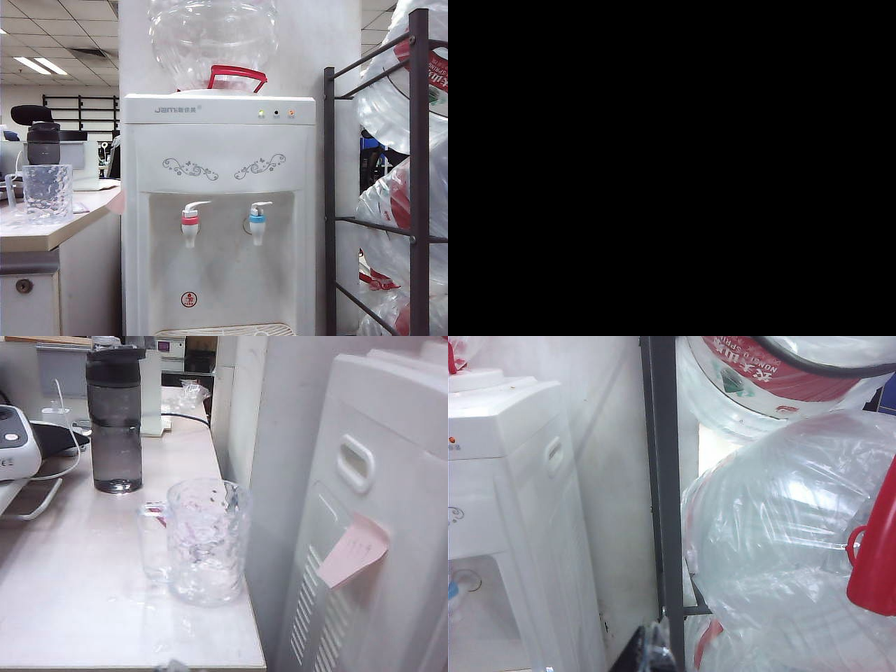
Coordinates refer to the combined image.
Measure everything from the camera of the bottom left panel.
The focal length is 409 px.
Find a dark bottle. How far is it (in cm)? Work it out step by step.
Position in the image: (115, 416)
Edges: (112, 493), (115, 349)
Size in pixels = √((115 - 112)² + (493 - 349)²) = 144 px
Real size ≈ 19.4 cm
Distance = focal length × real size / size in pixels = 409 × 19.4 / 144 = 55.1 cm
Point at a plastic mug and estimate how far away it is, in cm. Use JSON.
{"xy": [204, 540], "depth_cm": 34.6}
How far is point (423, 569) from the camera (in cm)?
30.4
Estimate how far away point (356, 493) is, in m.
0.41
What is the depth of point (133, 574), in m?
0.42
